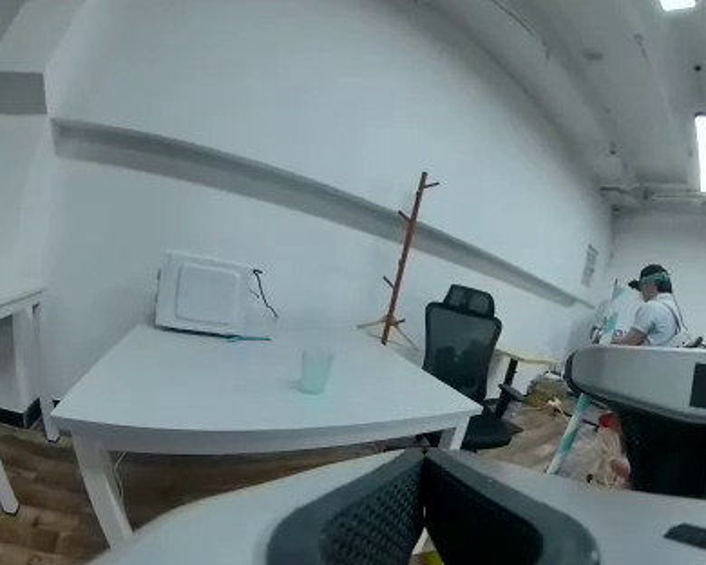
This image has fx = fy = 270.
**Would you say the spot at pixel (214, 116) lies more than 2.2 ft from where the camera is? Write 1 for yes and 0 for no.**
1

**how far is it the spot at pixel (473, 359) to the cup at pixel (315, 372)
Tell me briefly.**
About 4.0 ft apart.

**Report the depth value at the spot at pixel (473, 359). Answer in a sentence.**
That's 4.9 ft.

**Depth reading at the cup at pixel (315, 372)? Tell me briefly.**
2.1 ft from the camera.

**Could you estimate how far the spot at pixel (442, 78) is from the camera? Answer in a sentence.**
The camera is 5.5 ft from the spot at pixel (442, 78).

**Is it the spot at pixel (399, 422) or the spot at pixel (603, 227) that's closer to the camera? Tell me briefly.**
Closer: the spot at pixel (399, 422)

